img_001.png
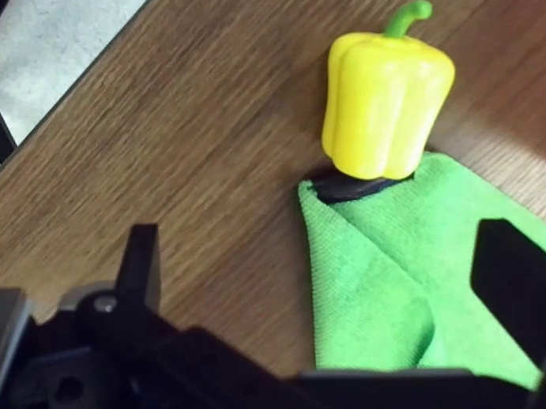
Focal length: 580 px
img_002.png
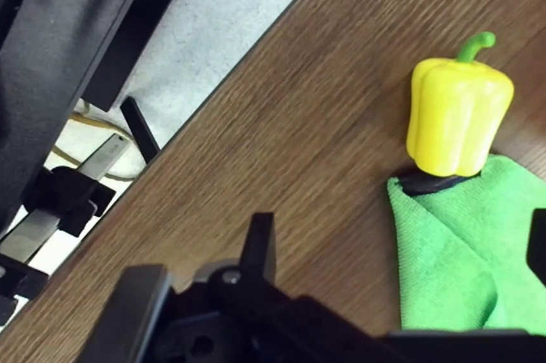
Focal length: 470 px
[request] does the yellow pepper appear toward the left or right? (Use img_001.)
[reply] right
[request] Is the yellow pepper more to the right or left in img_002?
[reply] right
